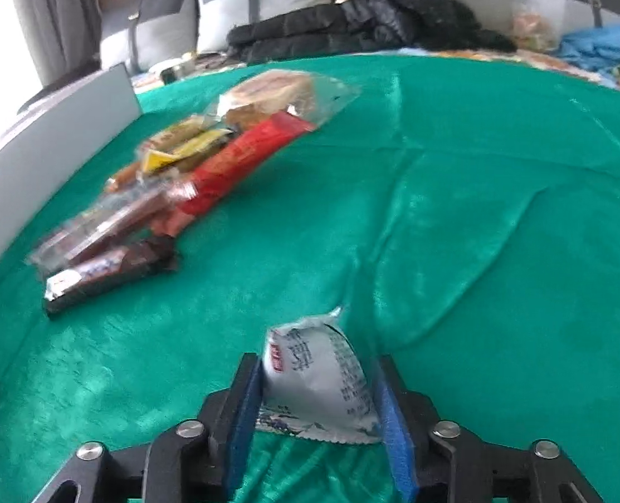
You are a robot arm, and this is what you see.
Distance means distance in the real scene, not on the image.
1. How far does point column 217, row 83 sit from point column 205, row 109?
Around 13.7 centimeters, point to point.
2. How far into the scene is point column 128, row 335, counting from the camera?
I'd say 17.1 centimeters.
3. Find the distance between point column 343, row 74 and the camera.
Somewhere near 43.0 centimeters.
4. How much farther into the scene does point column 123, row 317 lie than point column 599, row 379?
The gap is 7.3 centimeters.
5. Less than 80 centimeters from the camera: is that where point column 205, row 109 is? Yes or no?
Yes.
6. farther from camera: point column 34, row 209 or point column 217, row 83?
Looks like point column 217, row 83.
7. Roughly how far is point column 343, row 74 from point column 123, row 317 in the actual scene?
That's roughly 40.8 centimeters.
